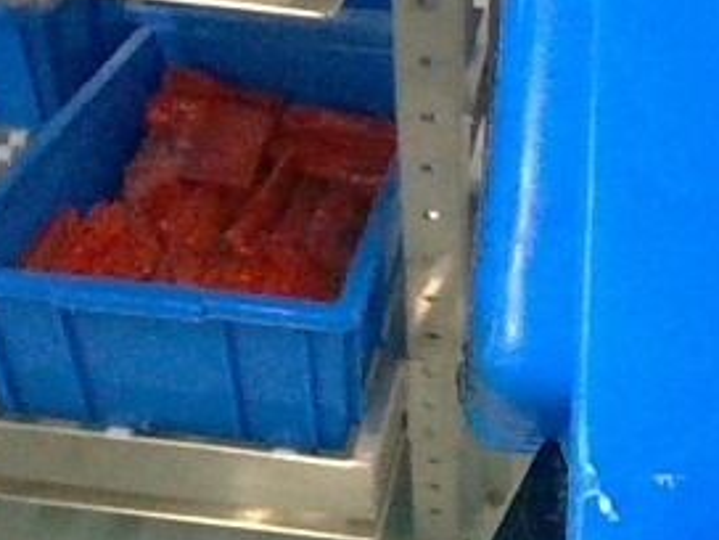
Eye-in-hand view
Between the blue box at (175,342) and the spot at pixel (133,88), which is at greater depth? the spot at pixel (133,88)
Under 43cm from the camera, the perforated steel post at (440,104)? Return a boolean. false
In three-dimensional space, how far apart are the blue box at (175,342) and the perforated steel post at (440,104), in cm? 28.5cm
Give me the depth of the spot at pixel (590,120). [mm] 71mm
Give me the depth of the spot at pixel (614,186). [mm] 70mm
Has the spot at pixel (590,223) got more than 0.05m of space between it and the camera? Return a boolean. true
